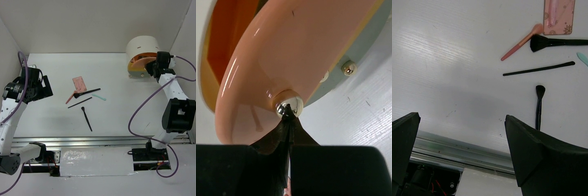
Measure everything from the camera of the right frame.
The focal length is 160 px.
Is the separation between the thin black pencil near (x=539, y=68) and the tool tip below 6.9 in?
No.
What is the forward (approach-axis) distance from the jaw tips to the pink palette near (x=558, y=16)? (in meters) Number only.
0.295
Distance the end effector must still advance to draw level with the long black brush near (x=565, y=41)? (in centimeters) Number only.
25.9
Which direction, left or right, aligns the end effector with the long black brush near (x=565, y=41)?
right
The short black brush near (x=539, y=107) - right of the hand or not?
Yes.
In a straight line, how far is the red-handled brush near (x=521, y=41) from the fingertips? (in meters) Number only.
0.294
